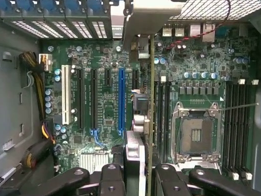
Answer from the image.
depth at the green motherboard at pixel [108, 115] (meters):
0.295
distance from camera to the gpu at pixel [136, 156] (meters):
0.123
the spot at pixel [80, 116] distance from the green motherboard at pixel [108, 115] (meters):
0.041
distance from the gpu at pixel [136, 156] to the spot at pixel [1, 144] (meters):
0.151
